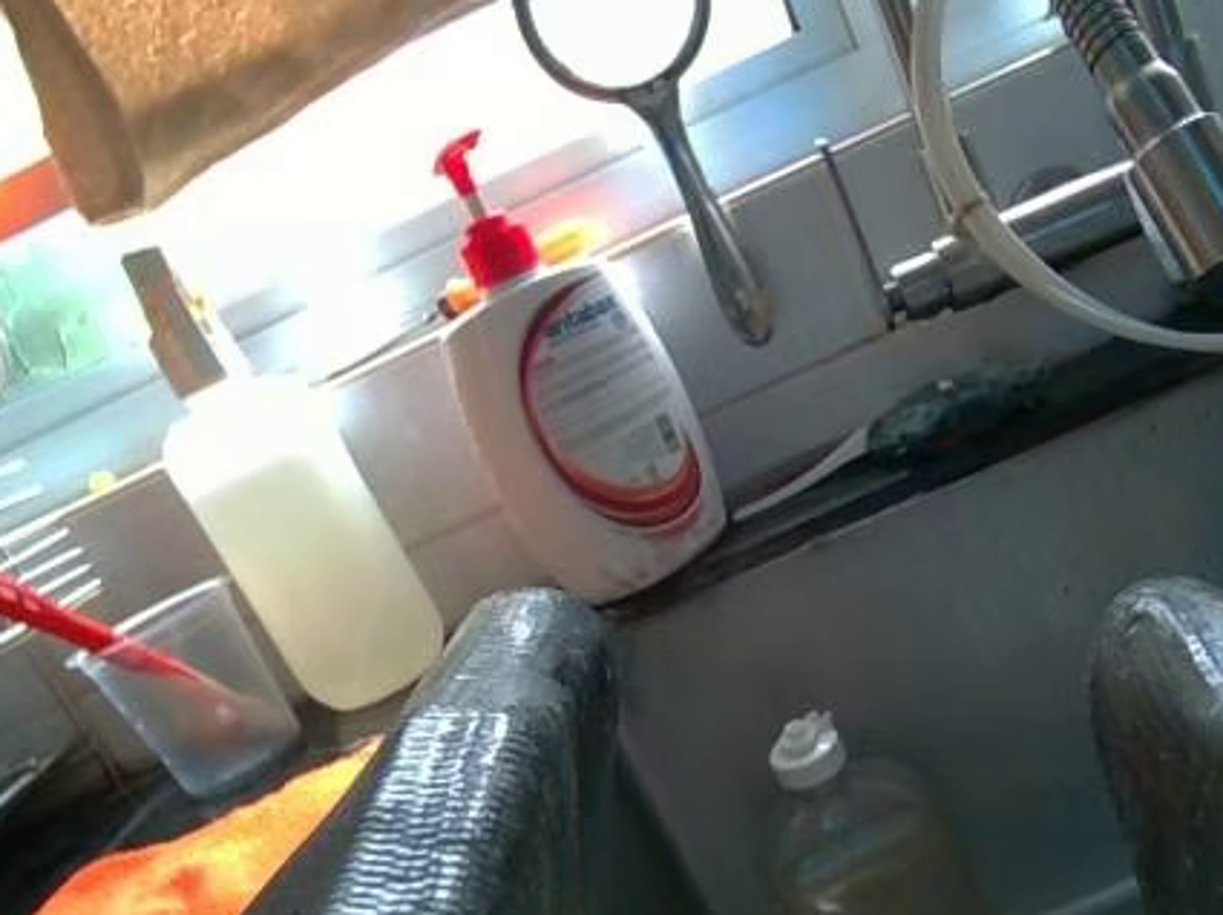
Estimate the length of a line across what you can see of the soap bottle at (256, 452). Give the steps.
Physical span ≈ 19.9 cm
Edge pixels: (153, 252), (382, 697)
Span in pixels = √((382 - 153)² + (697 - 252)²) = 500 px
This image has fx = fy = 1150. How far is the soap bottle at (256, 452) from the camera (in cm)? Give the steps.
Distance from the camera = focal length · physical span / span in pixels = 1150 · 19.9 / 500 = 45.8 cm
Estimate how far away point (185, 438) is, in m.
0.46
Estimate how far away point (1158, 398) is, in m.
0.46
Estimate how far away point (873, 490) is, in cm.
47.1
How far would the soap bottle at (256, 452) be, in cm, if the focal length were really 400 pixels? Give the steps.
Distance from the camera = focal length · physical span / span in pixels = 400 · 19.9 / 500 = 15.9 cm
